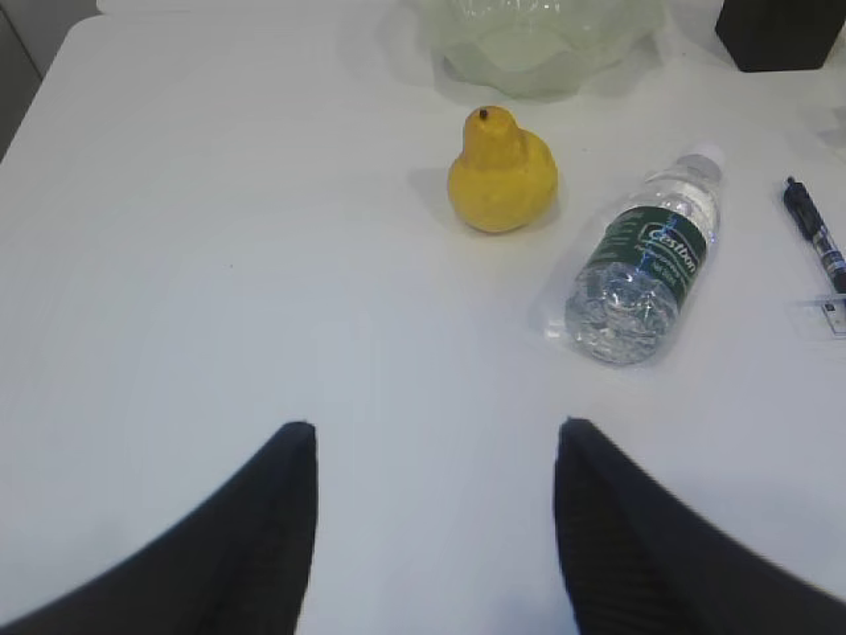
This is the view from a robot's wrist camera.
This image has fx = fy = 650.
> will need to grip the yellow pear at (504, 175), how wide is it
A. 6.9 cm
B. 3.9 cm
A.
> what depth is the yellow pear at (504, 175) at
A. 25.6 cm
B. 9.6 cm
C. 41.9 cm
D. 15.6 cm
C.
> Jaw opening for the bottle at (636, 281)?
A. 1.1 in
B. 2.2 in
B.
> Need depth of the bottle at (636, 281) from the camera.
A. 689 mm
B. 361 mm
B.
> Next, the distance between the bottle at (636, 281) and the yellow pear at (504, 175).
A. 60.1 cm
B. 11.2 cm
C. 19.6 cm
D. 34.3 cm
B.
